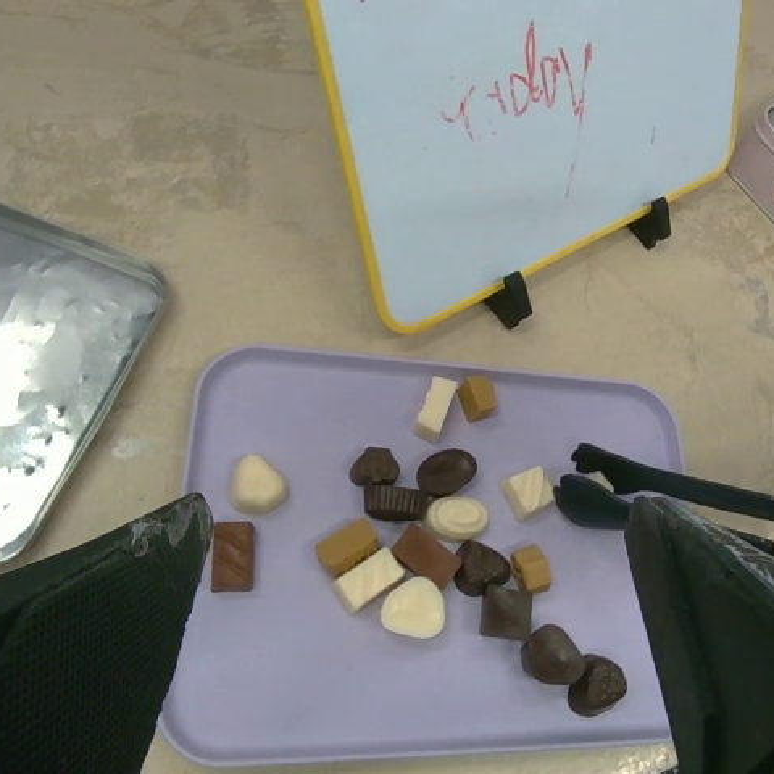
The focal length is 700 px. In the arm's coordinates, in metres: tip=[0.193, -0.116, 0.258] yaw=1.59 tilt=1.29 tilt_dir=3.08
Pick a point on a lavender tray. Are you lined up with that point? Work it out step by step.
Lavender tray: at (300, 689)
Where the gripper would land if it went straight down: (330, 640)
Error right in the picture ≈ -0.013 m
Error up in the picture ≈ -0.024 m
Picture right, in the arm's axes = (cos(yaw), sin(yaw)) = (cos(1.59), sin(1.59)) = (-0.019, 1.000)
Picture up, in the arm's axes = (-sin(yaw), cos(yaw)) = (-1.000, -0.019)
Move = error right × picture right + error up × picture up = -0.013 × (-0.019, 1.000) + (-0.024) × (-1.000, -0.019) = (0.024, -0.013) m
New position = tip + move = (0.193, -0.116) + (0.024, -0.013) = (0.217, -0.129) m
Length of the move = √(0.024² + (-0.013)²) = 0.027 m
Lined up (within 0.02 m)? 0.027 ≥ 0.02, so no
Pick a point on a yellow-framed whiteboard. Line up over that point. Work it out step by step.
Yellow-framed whiteboard: at (532, 113)
Where the gripper would land if it went straight down: (330, 640)
Error right in the picture ≈ 0.086 m
Error up in the picture ≈ 0.291 m
Picture right, in the arm's axes = (cos(yaw), sin(yaw)) = (cos(1.59), sin(1.59)) = (-0.019, 1.000)
Picture up, in the arm's axes = (-sin(yaw), cos(yaw)) = (-1.000, -0.019)
Move = error right × picture right + error up × picture up = 0.086 × (-0.019, 1.000) + 0.291 × (-1.000, -0.019) = (-0.293, 0.080) m
New position = tip + move = (0.193, -0.116) + (-0.293, 0.080) = (-0.100, -0.036) m
Length of the move = √((-0.293)² + 0.080²) = 0.304 m
Already lined up (within 0.02 m)? 0.304 ≥ 0.02, so no
